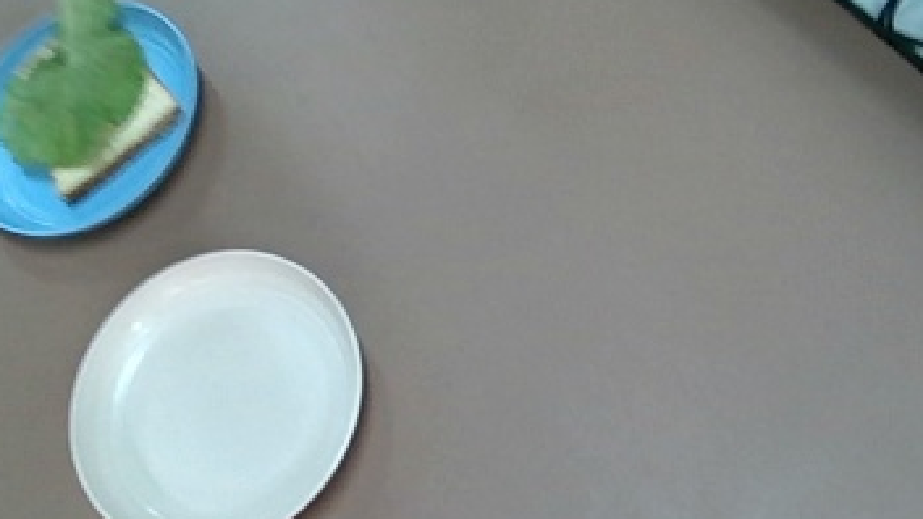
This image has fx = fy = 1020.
Prompt: If we cropped this photo down to only its right half, would the crinkled green lettuce leaf still be in it?
Response: no

Prompt: If the goal is to get the crinkled green lettuce leaf farther from the photo's vertical midline, should I tap its left or right side?
Response: right

